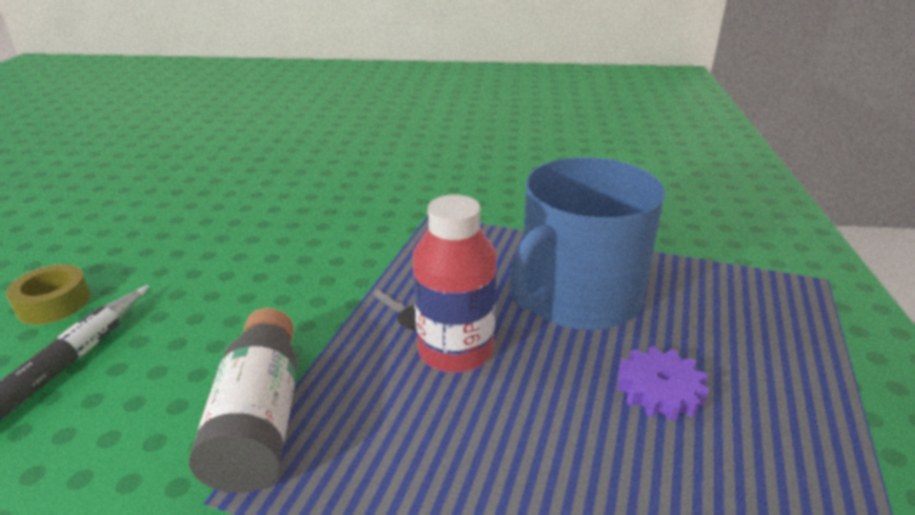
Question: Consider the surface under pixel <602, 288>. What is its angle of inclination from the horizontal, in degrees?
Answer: Around 90 degrees.

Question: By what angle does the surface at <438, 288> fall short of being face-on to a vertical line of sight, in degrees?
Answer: Around 90 degrees.

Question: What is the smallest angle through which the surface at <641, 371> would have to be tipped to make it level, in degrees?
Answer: Around 0 degrees.

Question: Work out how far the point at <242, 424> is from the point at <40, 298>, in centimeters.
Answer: Around 23.4 centimetres.

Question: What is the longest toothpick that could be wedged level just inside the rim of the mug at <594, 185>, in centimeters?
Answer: Around 9.0 centimetres.

